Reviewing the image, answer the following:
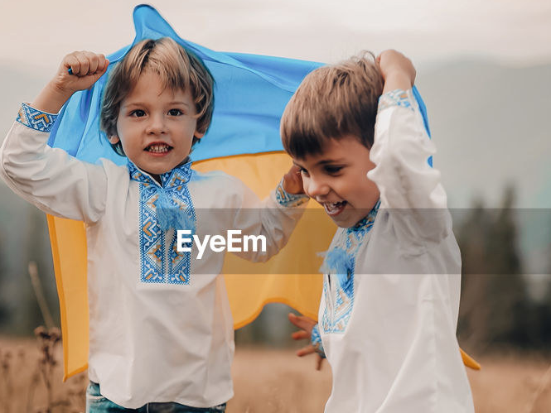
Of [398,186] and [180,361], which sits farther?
[180,361]

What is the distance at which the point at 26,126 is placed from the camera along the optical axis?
2.94 meters

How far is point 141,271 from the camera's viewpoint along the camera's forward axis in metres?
3.02

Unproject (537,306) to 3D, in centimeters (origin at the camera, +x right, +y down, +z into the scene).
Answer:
(1833, 700, 5127)

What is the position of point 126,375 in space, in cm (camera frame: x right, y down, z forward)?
(-58, 66, 292)

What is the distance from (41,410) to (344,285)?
1.82 m

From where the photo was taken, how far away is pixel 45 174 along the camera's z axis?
9.83 feet

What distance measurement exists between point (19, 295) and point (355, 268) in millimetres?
76781

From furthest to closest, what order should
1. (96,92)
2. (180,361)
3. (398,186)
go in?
(96,92) > (180,361) > (398,186)

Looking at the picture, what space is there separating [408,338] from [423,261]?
0.26 m

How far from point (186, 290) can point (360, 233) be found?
0.79m

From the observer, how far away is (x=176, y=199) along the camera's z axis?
124 inches

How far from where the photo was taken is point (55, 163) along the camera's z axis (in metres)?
3.05

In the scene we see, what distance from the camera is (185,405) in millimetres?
2924

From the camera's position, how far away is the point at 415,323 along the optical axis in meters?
2.42

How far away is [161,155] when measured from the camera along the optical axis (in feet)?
10.3

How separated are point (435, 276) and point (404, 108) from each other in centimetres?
56

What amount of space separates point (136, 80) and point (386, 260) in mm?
1357

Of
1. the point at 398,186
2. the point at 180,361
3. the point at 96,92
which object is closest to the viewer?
the point at 398,186

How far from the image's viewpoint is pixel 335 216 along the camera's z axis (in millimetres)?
2665

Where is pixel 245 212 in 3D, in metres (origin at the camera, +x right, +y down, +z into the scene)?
(-0.13, 0.03, 3.28)

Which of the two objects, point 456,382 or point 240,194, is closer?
point 456,382

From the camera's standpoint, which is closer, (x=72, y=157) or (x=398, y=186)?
(x=398, y=186)
